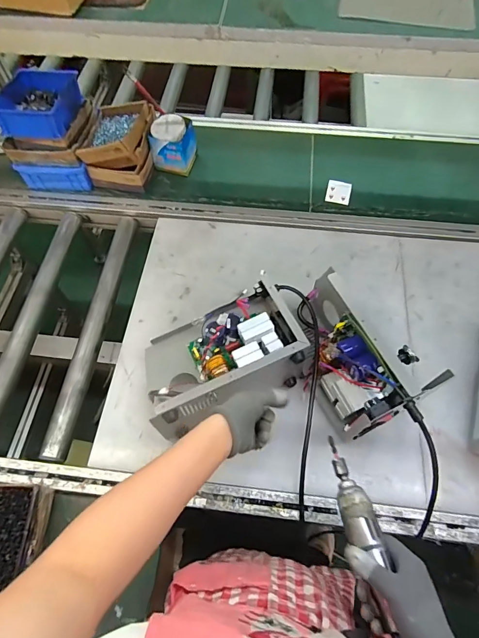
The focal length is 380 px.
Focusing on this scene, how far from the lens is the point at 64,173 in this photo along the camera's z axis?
0.950 meters

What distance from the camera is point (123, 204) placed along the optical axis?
979 mm

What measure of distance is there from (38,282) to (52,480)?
448 mm

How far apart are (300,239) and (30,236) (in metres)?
0.879

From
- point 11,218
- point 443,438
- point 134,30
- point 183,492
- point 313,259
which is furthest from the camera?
point 11,218

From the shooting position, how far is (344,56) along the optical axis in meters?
0.626

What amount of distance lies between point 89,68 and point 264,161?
0.762 metres

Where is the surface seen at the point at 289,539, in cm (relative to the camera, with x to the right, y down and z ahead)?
(15.6, 69.2, 120.0)

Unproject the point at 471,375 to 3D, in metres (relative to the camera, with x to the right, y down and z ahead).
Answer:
(0.444, 0.109, 0.732)

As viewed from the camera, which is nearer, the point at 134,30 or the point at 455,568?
the point at 134,30

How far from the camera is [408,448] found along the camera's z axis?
685mm

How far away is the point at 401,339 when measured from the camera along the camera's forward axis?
0.779 meters

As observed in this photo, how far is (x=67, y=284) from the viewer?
1.519 metres

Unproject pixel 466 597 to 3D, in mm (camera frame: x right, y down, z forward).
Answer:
(750, 922, 1265)

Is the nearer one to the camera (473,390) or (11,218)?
(473,390)

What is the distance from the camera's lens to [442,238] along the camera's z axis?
917 millimetres

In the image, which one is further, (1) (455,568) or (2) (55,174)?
(1) (455,568)

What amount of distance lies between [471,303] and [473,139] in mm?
564

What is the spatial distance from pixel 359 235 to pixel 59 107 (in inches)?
29.21

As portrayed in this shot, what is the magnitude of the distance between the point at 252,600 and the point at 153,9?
870 millimetres

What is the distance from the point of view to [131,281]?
36.08 inches

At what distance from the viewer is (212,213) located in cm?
97.9

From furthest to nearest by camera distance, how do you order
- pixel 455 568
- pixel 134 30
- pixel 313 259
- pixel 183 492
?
pixel 455 568 > pixel 313 259 > pixel 134 30 > pixel 183 492
